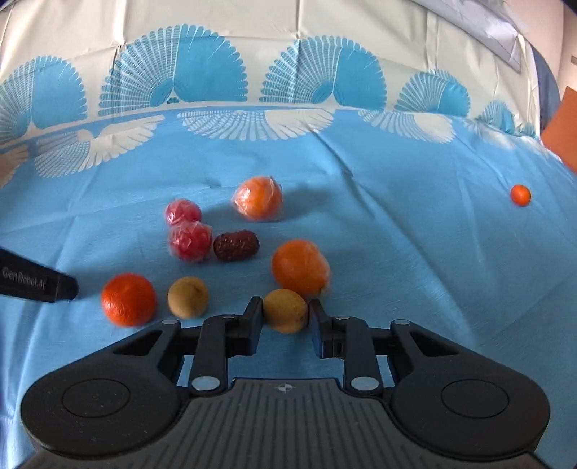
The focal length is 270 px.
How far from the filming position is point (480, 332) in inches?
5.91

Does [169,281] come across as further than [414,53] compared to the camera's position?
No

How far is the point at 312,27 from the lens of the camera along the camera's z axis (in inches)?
15.36

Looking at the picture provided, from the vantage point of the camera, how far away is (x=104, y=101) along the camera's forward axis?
0.353 metres

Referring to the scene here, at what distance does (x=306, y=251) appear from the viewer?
16.9 centimetres

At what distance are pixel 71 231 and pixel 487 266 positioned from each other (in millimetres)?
406

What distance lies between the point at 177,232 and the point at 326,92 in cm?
43.5

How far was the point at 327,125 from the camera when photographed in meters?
0.403

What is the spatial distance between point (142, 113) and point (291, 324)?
454mm

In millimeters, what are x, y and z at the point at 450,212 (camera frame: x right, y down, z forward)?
(181, -33, 258)

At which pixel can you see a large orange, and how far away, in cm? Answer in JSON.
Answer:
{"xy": [300, 266], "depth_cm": 16.5}

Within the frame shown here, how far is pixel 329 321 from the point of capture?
0.344 ft

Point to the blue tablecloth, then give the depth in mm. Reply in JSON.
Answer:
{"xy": [396, 252], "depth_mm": 209}

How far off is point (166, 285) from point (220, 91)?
15.32 inches

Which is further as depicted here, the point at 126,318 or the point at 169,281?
the point at 169,281

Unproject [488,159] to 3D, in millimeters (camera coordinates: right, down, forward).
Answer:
(395, -162, 400)

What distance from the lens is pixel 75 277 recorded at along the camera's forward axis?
17.0 centimetres

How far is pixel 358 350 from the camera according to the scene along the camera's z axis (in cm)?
7.5

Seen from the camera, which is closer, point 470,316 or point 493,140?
point 470,316

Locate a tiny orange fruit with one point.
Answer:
[520,195]
